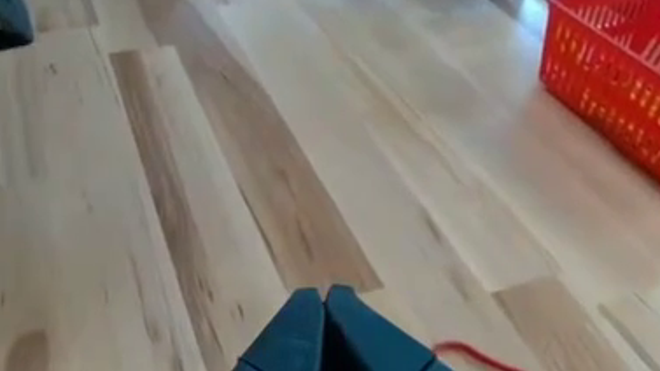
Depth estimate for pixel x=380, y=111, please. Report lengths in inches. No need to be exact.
Roughly 14 inches from the viewpoint.

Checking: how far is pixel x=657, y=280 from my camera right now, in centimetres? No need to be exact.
It's about 29 centimetres away.

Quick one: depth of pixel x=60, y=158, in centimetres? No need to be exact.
The camera is 29 centimetres from pixel x=60, y=158.

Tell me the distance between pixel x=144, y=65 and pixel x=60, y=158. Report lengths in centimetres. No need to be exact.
I'd say 10 centimetres.

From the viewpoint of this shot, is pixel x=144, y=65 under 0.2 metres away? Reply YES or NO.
NO

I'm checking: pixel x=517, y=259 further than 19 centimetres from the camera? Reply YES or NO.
YES

